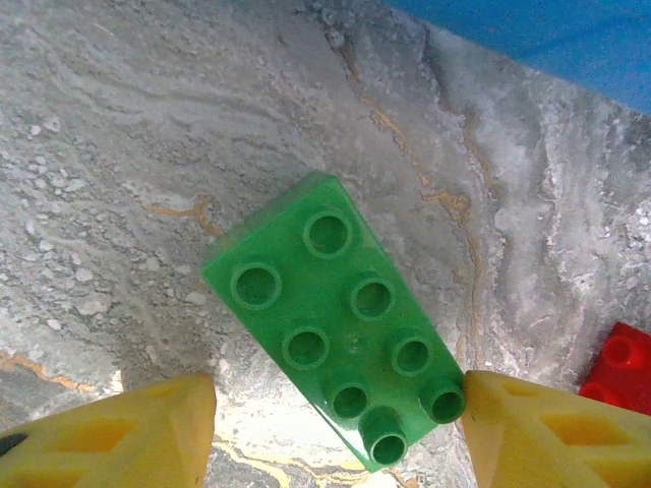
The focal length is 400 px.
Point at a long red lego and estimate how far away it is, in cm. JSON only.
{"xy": [617, 381], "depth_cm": 11.5}
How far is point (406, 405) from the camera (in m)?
0.09
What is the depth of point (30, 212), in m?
0.08
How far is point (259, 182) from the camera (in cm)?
9.1
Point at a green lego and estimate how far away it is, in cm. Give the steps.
Position in the image: (303, 271)
Edges: (282, 369), (403, 282)
Span in the image = sqrt((403 - 282)**2 + (369 - 282)**2) = 149 px
True span ~ 3.1 cm
Distance = focal length * true span / span in the image = 400 * 3.1 / 149 = 8.3 cm
